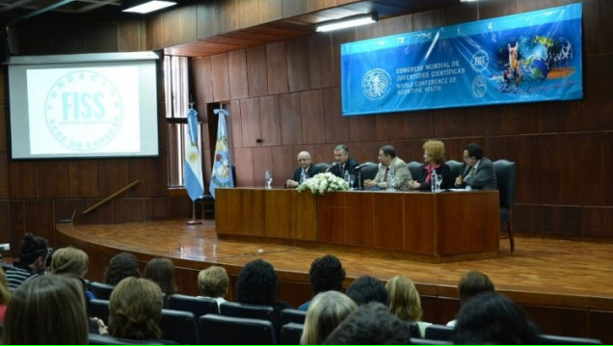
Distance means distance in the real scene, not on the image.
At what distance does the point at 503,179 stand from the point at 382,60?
9.69 ft

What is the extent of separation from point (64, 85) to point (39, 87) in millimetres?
414

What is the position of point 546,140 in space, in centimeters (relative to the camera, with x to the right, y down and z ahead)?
(259, -35, 748)

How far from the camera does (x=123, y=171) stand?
37.4 feet

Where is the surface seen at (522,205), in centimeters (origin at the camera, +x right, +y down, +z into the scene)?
(241, 36, 772)

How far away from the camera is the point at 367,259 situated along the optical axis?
6.38 metres

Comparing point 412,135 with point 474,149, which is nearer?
point 474,149

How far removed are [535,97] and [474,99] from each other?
0.76 meters

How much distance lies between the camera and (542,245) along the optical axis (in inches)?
277

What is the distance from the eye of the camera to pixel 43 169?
445 inches

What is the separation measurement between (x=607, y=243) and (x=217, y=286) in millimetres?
4697

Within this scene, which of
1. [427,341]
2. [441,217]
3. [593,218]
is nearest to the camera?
[427,341]

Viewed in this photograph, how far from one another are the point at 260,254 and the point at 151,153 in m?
5.07

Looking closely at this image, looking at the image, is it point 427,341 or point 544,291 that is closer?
point 427,341

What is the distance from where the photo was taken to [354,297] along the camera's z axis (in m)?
2.96

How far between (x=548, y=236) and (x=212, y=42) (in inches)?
223

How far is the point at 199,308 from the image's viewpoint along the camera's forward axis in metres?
3.70

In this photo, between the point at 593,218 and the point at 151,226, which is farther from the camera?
the point at 151,226

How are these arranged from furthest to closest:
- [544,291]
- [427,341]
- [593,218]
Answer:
[593,218] > [544,291] > [427,341]

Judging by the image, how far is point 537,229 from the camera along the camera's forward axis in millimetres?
7629

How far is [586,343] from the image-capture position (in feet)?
7.97

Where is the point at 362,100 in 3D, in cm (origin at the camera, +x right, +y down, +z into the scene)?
(76, -97, 930)

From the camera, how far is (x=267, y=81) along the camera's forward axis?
10773 mm
